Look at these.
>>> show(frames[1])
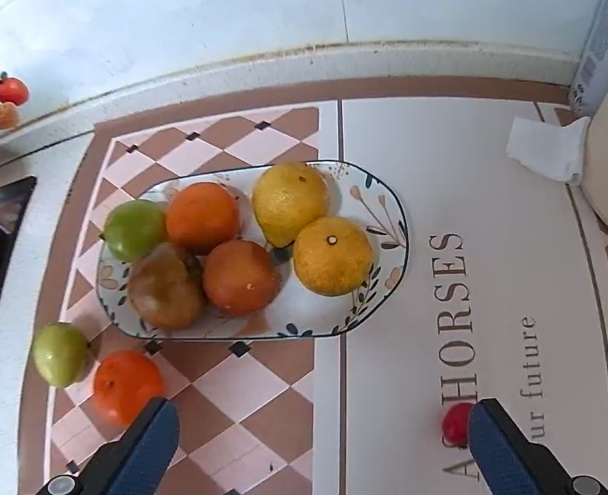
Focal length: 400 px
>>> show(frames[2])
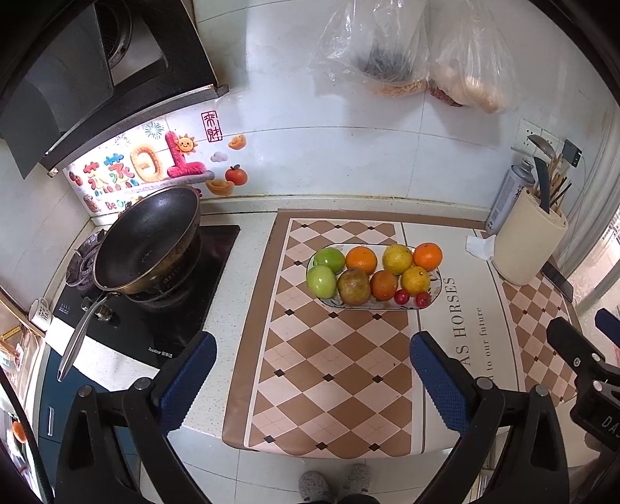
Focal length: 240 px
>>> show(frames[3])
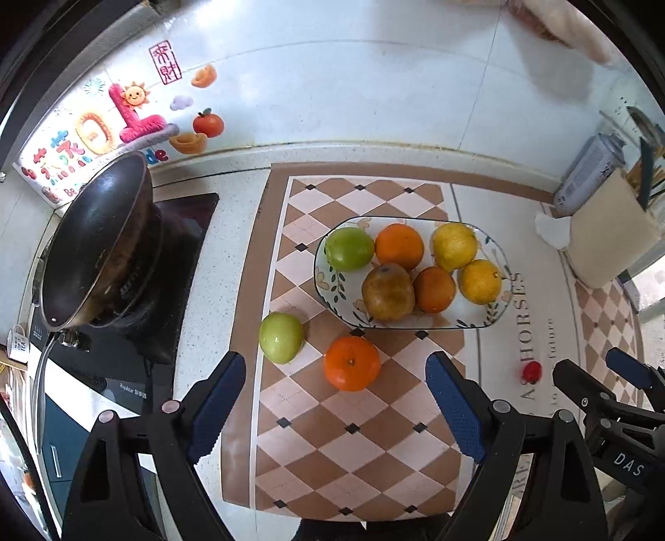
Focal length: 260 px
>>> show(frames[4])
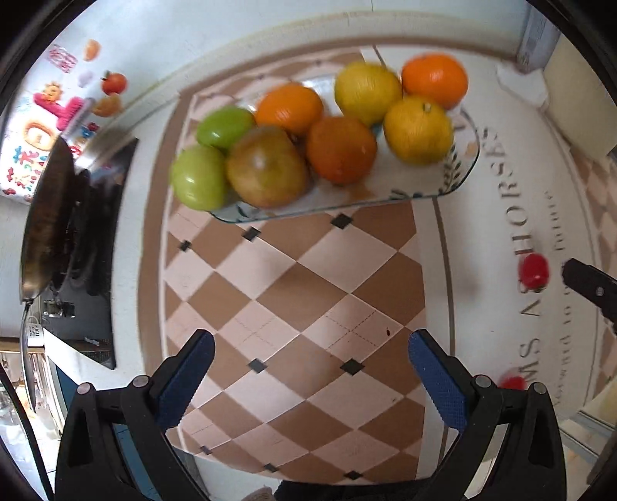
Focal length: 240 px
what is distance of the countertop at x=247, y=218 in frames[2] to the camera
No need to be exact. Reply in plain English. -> Relative to the camera, the countertop at x=247, y=218 in frames[2] sits at a depth of 630 mm.
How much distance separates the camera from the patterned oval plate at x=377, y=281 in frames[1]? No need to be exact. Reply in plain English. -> The patterned oval plate at x=377, y=281 in frames[1] sits 300 mm from the camera.
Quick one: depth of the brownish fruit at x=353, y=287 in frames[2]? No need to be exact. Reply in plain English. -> The camera's distance to the brownish fruit at x=353, y=287 in frames[2] comes out to 398 mm.
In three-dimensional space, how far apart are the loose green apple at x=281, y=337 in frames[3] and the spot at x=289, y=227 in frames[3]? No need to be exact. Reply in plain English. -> The real-world distance between the loose green apple at x=281, y=337 in frames[3] and the spot at x=289, y=227 in frames[3] is approximately 181 mm.
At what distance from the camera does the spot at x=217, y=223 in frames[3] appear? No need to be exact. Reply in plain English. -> Relative to the camera, the spot at x=217, y=223 in frames[3] sits at a depth of 392 mm.
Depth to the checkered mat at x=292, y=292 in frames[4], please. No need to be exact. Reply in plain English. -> Measured from the camera, the checkered mat at x=292, y=292 in frames[4] is 195 mm away.
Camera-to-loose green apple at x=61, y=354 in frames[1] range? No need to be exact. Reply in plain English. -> The range from the camera to the loose green apple at x=61, y=354 in frames[1] is 295 mm.
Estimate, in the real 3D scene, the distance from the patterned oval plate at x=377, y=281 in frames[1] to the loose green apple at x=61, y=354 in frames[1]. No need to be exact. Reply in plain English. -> The vector from the patterned oval plate at x=377, y=281 in frames[1] to the loose green apple at x=61, y=354 in frames[1] has a length of 276 mm.
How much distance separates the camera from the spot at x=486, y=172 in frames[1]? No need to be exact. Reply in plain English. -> The spot at x=486, y=172 in frames[1] is at a depth of 349 mm.
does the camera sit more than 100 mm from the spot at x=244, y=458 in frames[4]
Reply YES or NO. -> YES
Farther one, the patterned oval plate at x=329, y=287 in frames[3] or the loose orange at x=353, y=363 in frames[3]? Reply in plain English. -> Of the patterned oval plate at x=329, y=287 in frames[3] and the loose orange at x=353, y=363 in frames[3], the one sitting further away is the patterned oval plate.
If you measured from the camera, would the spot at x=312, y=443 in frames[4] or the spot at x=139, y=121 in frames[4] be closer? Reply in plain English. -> Depth-wise, of the spot at x=312, y=443 in frames[4] and the spot at x=139, y=121 in frames[4], the nearer is the spot at x=312, y=443 in frames[4].
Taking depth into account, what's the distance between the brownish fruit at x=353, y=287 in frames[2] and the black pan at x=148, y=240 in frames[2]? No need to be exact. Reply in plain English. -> The segment joining the brownish fruit at x=353, y=287 in frames[2] and the black pan at x=148, y=240 in frames[2] has a length of 515 mm.
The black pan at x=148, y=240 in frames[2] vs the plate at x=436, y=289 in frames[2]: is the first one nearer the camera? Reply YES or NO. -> NO
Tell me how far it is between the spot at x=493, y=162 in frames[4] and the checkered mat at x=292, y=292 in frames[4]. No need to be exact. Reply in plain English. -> The straight-line distance between the spot at x=493, y=162 in frames[4] and the checkered mat at x=292, y=292 in frames[4] is 233 mm.
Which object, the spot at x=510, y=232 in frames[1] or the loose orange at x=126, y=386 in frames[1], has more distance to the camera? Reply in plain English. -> From the camera's viewpoint, the farther of the spot at x=510, y=232 in frames[1] and the loose orange at x=126, y=386 in frames[1] is the spot at x=510, y=232 in frames[1].
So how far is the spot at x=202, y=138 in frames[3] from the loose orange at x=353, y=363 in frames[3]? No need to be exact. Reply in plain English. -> The distance separating the spot at x=202, y=138 in frames[3] and the loose orange at x=353, y=363 in frames[3] is roughly 453 mm.
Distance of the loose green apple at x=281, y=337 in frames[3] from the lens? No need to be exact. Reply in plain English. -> Looking through the camera, the loose green apple at x=281, y=337 in frames[3] is about 270 mm away.
